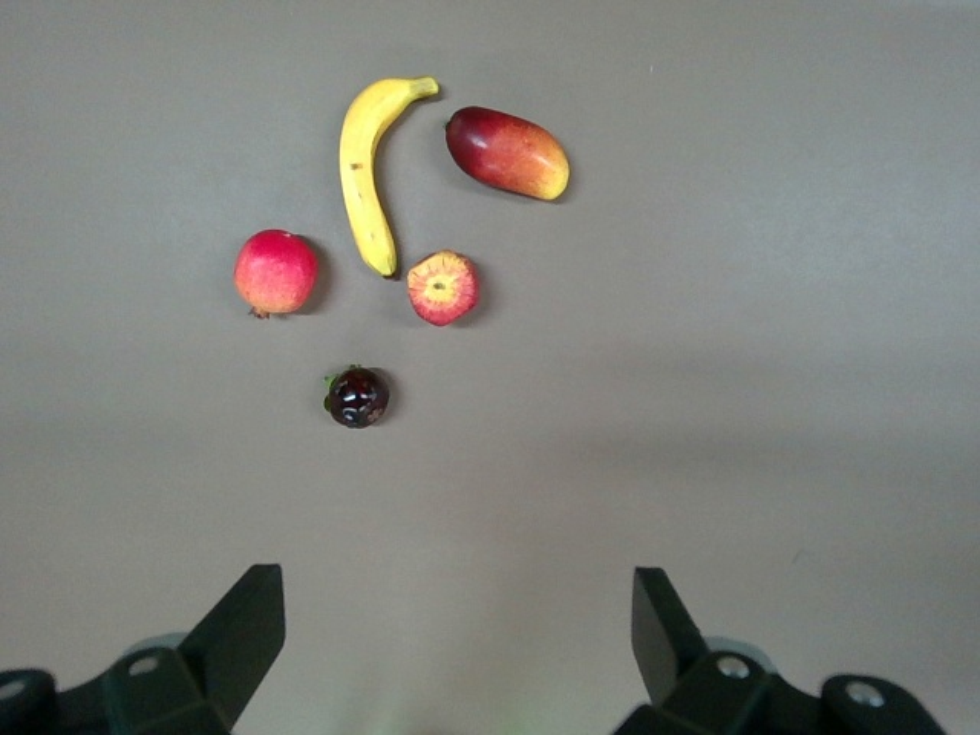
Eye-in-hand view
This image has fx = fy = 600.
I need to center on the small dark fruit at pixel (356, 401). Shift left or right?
left
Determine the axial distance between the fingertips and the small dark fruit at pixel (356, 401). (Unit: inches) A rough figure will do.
16
